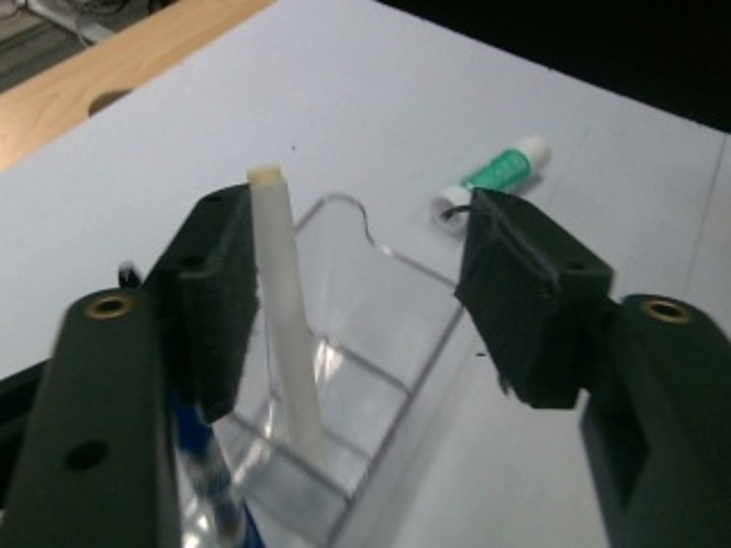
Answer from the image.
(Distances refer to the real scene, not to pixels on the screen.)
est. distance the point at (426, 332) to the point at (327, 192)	11.3 centimetres.
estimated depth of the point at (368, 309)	27.2 centimetres.
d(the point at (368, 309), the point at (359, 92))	20.2 centimetres.
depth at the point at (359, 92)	39.2 centimetres.
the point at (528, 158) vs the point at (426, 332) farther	The point at (528, 158).
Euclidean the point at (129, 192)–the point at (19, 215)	6.3 centimetres.
